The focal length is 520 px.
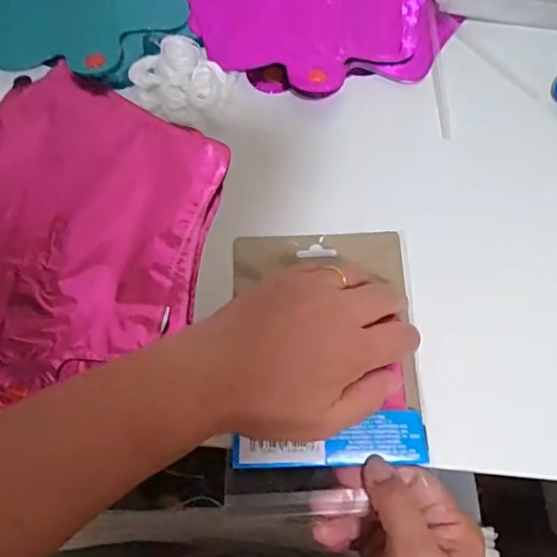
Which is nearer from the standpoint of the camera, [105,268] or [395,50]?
[105,268]

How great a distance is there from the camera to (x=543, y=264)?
39.5cm

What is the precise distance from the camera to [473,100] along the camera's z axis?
402 mm

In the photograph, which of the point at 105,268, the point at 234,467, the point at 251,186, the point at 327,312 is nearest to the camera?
the point at 327,312

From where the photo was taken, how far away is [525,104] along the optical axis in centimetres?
39.6

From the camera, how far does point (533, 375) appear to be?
1.298 feet

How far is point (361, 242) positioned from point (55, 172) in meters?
0.229

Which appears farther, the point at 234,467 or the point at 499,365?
the point at 499,365

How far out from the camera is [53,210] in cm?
36.4

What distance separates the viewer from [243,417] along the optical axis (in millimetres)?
247

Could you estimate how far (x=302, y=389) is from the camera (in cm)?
25.2

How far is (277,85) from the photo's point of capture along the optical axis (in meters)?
0.401

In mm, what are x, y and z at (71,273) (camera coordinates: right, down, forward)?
(-138, -4, 343)

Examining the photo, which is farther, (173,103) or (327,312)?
(173,103)

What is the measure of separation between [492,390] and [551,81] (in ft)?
0.803

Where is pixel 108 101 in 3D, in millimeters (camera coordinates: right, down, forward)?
(-132, -137, 399)

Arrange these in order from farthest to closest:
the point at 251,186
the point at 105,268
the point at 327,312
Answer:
1. the point at 251,186
2. the point at 105,268
3. the point at 327,312

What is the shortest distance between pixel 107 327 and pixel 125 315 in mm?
13

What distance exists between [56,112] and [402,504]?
0.366 meters

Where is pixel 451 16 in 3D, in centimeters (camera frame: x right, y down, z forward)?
(14.1, -21.2, 41.9)

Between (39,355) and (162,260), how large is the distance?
9.5 centimetres

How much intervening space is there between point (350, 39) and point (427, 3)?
71 millimetres

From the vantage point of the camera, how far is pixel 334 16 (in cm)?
42.2
